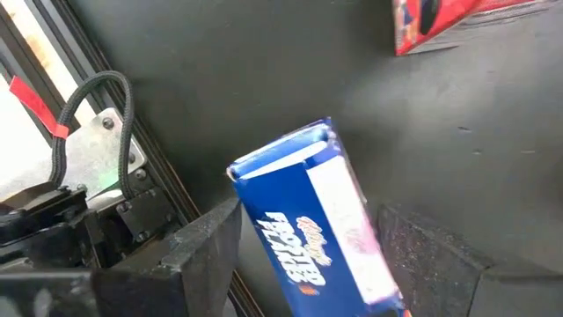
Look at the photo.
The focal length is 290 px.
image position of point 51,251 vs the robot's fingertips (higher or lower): lower
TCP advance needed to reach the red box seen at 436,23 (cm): 3.9
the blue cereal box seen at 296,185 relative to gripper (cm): 0.6 left, 1.4 up, 0.7 back
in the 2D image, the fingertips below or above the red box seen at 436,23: below
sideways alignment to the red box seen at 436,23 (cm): 5.6 right
